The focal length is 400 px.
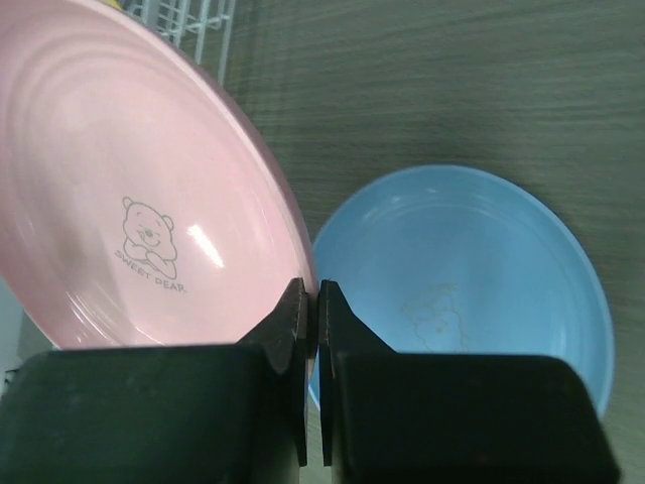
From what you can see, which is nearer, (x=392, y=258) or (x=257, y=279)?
(x=257, y=279)

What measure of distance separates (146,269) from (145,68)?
9.7cm

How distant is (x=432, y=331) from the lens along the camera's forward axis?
262mm

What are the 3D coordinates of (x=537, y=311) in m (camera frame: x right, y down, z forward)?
(0.123, 0.040, 0.225)

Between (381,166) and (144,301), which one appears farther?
(381,166)

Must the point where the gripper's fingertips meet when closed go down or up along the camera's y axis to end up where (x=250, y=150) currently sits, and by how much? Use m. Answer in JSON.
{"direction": "up", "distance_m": 0.044}

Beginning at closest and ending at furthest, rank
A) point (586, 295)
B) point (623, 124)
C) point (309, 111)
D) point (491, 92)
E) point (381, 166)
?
point (586, 295) → point (623, 124) → point (491, 92) → point (381, 166) → point (309, 111)

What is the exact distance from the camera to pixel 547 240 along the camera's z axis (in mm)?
217

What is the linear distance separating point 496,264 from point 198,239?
0.578 feet

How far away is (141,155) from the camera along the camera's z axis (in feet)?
0.533

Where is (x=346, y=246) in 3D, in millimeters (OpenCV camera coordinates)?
(16, 4, 295)

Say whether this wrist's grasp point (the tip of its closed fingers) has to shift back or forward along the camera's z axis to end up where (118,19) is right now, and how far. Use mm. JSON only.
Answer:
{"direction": "back", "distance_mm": 35}

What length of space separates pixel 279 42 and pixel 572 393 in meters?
0.402

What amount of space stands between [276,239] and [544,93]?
0.205 meters

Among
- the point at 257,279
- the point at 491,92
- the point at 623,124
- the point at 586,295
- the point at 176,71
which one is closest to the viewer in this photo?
the point at 176,71

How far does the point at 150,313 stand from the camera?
207 millimetres

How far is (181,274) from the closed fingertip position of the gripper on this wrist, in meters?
0.073

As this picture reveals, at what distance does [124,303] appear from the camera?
212 millimetres

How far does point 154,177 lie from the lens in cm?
16.5

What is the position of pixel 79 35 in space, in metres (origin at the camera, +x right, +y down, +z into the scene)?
(-0.088, -0.074, 0.140)

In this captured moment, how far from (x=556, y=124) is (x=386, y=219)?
0.394 ft

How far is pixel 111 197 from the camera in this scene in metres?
0.182

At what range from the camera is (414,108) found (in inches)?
11.52

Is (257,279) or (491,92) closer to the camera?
(257,279)

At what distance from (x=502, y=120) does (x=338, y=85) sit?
140 mm

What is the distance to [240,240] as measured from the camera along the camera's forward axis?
15.9cm

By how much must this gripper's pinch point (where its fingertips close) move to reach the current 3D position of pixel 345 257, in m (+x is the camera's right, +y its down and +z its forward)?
(0.019, -0.006, 0.147)
